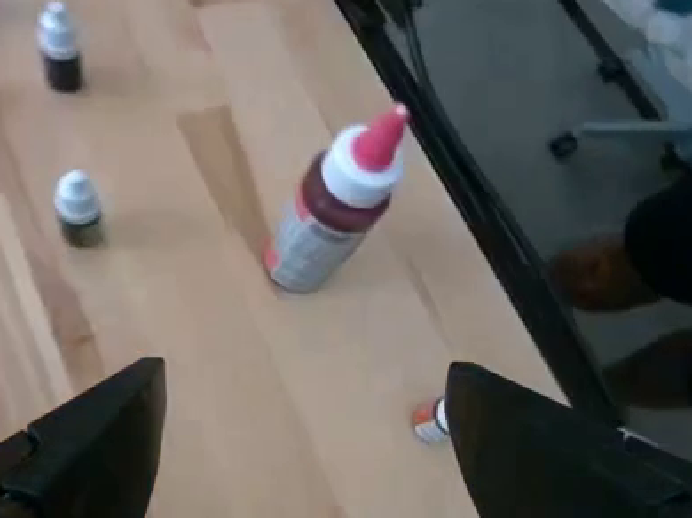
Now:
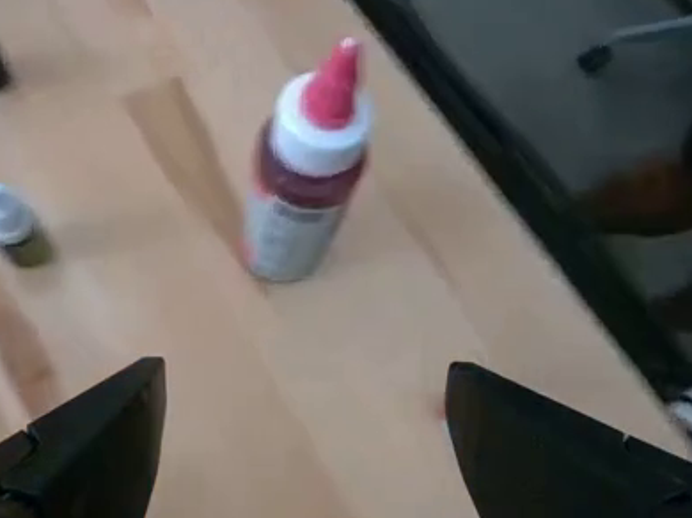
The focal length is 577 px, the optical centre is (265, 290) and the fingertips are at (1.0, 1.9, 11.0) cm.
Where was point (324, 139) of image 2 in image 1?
[365, 178]
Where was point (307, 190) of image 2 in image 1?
[340, 217]
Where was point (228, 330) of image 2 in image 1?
[244, 327]
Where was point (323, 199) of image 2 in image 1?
[351, 226]
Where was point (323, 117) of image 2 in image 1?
[368, 161]
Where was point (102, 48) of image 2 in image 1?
[163, 71]
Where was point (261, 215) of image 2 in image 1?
[296, 231]
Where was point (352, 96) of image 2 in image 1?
[394, 149]
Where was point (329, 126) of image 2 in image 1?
[370, 169]
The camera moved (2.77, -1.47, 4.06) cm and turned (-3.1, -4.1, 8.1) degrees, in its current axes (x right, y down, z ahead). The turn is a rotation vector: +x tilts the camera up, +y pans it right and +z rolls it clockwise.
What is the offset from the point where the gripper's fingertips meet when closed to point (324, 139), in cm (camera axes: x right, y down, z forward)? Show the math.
Match in image 1: (365, 178)
Lens distortion: small
With the camera's turn undone = (365, 178) rotated by (3.1, 4.1, -8.1) degrees = (390, 127)
Parallax in x = 390 - 324 = 66 px
Pixels from centre = 390 - 265 = 125 px
Depth = (focal length * move right - pixels from centre * move ahead) / parallax = (577 * 2.77 - 125 * 4.06) / 66 = (1598.29 - 507.5) / 66 = 1090.79 / 66 = 16.5 cm
Right of the camera = (x - centre x) * depth / focal length = (324 - 265) * 16.5 / 577 = 1.7 cm
Down from the camera = (y - centre y) * depth / focal length = (139 - 290) * 16.5 / 577 = -4.3 cm
Offset = (right, down, depth) - fingertips = (1.7, -4.3, 16.5) - (1.0, 1.9, 11.0) = (0.7, -6.2, 5.5) cm
Between the fingers? no
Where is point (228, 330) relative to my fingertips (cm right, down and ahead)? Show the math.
Match in image 1: (244, 327)
Lens distortion: small
With the camera's turn undone = (244, 327) rotated by (3.1, 4.1, -8.1) degrees = (288, 295)
Parallax in x = 288 - 228 = 60 px
Pixels from centre = 288 - 265 = 23 px
Depth = (focal length * move right - pixels from centre * move ahead) / parallax = (577 * 2.77 - 23 * 4.06) / 60 = (1598.29 - 93.38) / 60 = 1504.91 / 60 = 25.1 cm
Right of the camera = (x - centre x) * depth / focal length = (228 - 265) * 25.1 / 577 = -1.6 cm
Down from the camera = (y - centre y) * depth / focal length = (330 - 290) * 25.1 / 577 = 1.7 cm
Offset = (right, down, depth) - fingertips = (-1.6, 1.7, 25.1) - (1.0, 1.9, 11.0) = (-2.6, -0.2, 14.1) cm
Between the fingers? no
